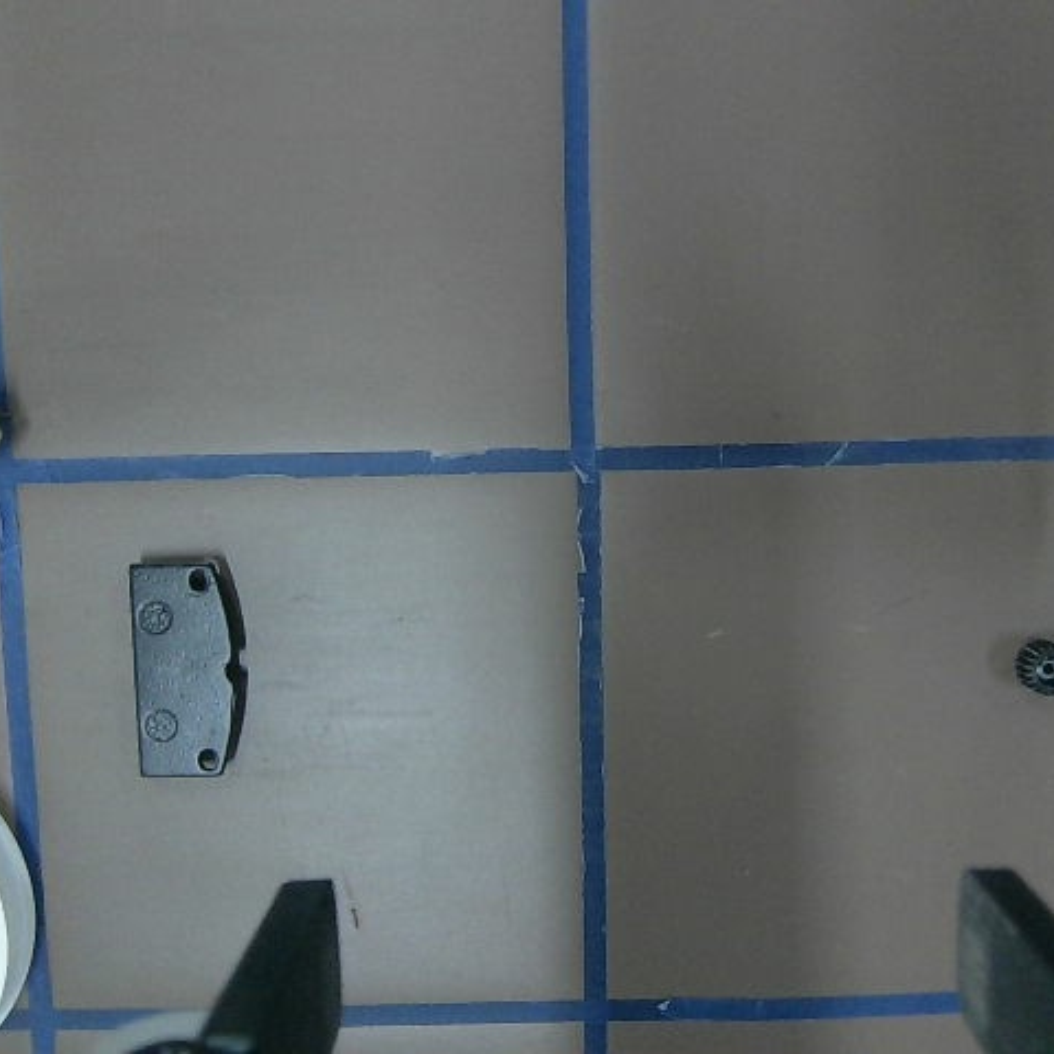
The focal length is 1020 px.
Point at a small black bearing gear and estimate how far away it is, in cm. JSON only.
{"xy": [1046, 668], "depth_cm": 42.2}
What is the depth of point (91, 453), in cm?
41.6
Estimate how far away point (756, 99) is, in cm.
40.1
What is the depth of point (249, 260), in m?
0.41
